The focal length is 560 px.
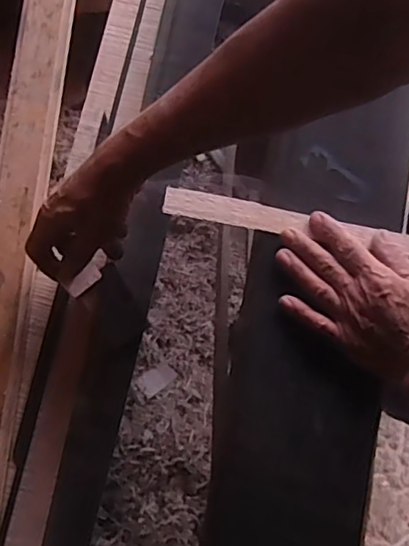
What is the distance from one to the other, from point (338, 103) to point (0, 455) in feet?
1.421

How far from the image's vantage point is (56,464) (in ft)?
1.744

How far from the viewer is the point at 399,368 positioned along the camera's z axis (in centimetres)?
51.6

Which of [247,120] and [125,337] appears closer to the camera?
[247,120]

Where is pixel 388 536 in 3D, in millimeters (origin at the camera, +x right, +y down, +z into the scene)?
(365, 526, 1192)

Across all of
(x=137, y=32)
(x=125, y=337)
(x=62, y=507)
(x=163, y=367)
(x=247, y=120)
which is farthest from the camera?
(x=163, y=367)

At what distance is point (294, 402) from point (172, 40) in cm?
39.1

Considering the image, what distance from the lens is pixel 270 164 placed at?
0.559m

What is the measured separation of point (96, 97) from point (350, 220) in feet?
0.979

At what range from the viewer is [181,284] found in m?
1.161

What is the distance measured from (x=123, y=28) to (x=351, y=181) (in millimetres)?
301

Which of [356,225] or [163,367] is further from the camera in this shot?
[163,367]

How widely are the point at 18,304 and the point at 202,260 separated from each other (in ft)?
2.187

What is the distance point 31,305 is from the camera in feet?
1.829

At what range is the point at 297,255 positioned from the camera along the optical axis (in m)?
0.540

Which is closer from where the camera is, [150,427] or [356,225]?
[356,225]

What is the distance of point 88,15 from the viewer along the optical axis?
3.318 ft

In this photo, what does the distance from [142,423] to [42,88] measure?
0.644 meters

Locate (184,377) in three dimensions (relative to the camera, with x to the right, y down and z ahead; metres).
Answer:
(-0.042, 0.203, 1.115)

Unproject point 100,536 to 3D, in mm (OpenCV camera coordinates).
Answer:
(-184, 459, 995)

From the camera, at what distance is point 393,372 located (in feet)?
1.717

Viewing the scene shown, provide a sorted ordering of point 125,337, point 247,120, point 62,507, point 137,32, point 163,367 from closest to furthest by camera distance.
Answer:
point 247,120, point 125,337, point 137,32, point 62,507, point 163,367

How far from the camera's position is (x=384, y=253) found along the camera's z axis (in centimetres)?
54.2
